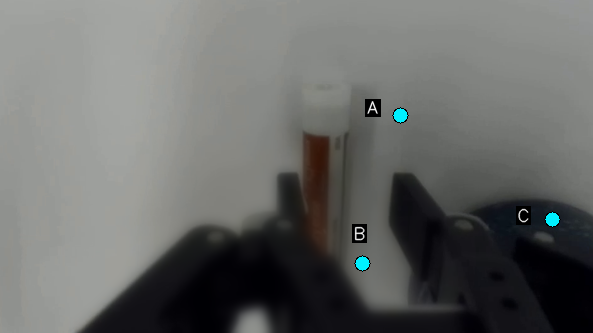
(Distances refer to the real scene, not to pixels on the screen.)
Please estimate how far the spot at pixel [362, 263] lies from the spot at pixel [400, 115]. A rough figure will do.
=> Approximately 7 cm.
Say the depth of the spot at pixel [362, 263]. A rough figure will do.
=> Approximately 22 cm.
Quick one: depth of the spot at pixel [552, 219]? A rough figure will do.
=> Approximately 18 cm.
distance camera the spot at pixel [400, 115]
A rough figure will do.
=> Approximately 19 cm.
